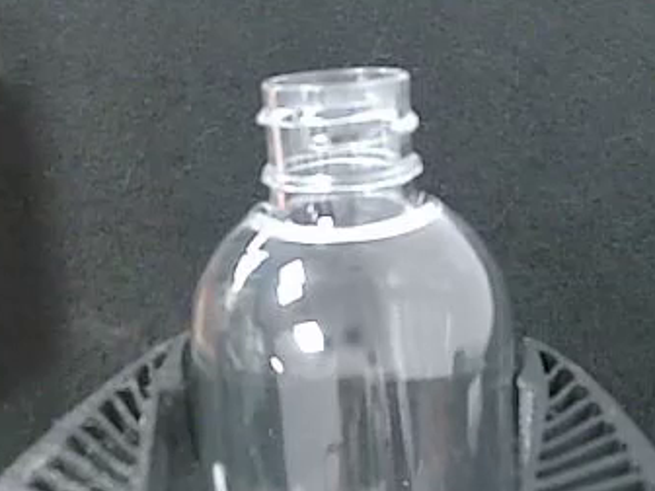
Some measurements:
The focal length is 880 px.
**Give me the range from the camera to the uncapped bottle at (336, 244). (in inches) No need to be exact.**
around 4 in

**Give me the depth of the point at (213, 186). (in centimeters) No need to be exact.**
around 28 cm

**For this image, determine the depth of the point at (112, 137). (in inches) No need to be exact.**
around 11 in

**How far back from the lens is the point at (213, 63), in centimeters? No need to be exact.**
around 30 cm

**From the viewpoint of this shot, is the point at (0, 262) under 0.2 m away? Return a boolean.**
false

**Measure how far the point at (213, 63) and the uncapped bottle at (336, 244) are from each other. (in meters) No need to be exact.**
around 0.21 m

